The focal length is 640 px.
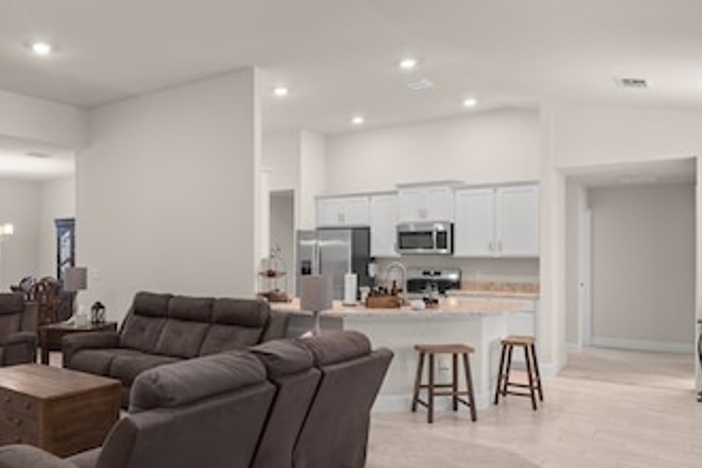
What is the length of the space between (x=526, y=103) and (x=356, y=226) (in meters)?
2.60

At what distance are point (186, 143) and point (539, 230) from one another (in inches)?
164

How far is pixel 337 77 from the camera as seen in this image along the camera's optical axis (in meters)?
6.30

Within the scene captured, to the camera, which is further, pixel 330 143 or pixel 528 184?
pixel 330 143

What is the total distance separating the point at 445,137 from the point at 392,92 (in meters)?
1.77

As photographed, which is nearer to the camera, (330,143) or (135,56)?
(135,56)

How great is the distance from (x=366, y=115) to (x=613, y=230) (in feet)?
13.5

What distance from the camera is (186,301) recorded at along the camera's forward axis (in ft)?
18.8

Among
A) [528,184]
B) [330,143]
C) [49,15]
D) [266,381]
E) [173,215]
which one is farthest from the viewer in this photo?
[330,143]

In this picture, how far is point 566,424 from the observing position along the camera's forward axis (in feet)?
18.1

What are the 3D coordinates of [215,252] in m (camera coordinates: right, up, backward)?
(-1.33, -0.18, -6.08)

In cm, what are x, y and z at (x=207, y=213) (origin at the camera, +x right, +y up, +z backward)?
(-143, 20, -615)

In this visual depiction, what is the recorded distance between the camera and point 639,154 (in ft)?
24.0

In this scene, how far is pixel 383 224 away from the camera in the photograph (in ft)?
29.0

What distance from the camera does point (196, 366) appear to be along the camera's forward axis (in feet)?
7.34

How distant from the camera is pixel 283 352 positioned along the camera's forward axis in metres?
2.68

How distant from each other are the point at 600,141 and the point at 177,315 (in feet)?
16.1

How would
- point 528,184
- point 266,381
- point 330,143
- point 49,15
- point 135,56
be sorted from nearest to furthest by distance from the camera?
point 266,381 → point 49,15 → point 135,56 → point 528,184 → point 330,143

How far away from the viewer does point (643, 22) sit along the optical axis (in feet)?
13.8

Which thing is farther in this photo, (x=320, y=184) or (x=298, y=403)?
(x=320, y=184)

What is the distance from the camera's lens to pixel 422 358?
5687 mm

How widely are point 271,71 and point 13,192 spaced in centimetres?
765

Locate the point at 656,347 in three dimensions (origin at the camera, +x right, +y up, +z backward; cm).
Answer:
(407, -158, -959)
